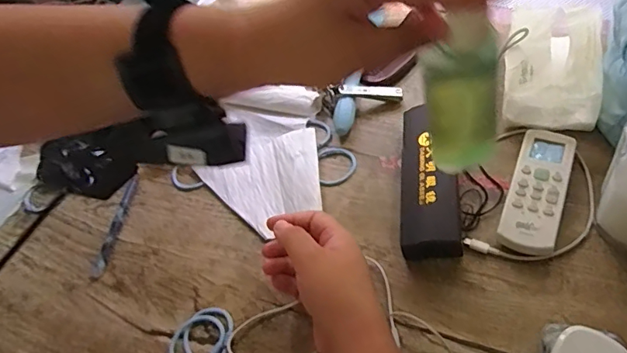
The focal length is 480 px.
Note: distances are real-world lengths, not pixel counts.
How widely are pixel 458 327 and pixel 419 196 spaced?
115 millimetres

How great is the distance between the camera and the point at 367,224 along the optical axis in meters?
0.462

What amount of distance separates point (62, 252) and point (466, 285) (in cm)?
41.6

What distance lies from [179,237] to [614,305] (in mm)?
407

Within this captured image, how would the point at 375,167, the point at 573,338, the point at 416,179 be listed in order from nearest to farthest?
the point at 573,338, the point at 416,179, the point at 375,167

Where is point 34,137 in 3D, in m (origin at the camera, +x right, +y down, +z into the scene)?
(-0.183, -0.027, 0.351)

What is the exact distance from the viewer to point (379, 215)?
463mm

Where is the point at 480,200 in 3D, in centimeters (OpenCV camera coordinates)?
(16.2, 2.3, 44.4)

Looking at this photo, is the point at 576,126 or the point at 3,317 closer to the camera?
the point at 576,126

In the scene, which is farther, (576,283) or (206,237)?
(206,237)

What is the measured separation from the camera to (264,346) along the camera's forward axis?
42.1cm

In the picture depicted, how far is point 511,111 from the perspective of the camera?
461 millimetres

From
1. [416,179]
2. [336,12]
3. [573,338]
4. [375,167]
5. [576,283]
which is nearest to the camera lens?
[336,12]

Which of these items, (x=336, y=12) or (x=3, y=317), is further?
(x=3, y=317)

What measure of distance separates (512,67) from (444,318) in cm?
25.5

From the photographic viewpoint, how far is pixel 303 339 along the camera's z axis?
0.416m

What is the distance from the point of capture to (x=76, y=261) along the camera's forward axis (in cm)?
53.1

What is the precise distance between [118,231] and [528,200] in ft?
1.353

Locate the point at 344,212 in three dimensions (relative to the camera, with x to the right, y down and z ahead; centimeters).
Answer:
(3.3, 3.6, 48.0)

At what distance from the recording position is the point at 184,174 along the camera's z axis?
0.557 m

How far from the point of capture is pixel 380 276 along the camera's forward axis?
0.431m

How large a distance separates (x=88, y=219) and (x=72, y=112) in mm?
244

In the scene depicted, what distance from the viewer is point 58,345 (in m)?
0.478
